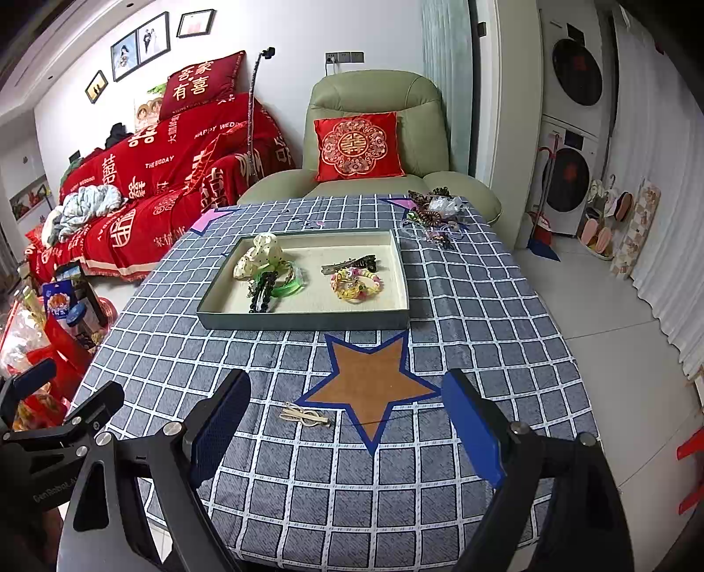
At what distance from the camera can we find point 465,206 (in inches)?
24.88

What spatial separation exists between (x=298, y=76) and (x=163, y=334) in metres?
1.87

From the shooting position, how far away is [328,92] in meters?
1.17

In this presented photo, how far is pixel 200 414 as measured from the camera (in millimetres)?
77

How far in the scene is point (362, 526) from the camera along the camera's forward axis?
0.18 metres

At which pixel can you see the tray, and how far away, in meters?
(304, 323), 0.340 meters

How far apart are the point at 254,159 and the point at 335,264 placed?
41.06 inches

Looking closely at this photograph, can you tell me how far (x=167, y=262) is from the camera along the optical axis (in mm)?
519

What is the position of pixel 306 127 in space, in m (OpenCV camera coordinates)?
(-0.208, -0.956, 1.264)

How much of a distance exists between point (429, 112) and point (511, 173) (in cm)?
53.1

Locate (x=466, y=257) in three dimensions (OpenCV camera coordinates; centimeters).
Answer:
(22.6, -8.0, 46.1)

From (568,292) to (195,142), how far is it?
8.222 ft

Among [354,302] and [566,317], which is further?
[566,317]

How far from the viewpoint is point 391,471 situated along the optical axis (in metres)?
0.21

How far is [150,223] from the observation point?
113.8 centimetres

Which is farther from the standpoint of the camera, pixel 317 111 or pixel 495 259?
pixel 317 111

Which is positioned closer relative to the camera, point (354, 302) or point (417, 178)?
point (354, 302)

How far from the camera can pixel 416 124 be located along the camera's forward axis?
1140 millimetres
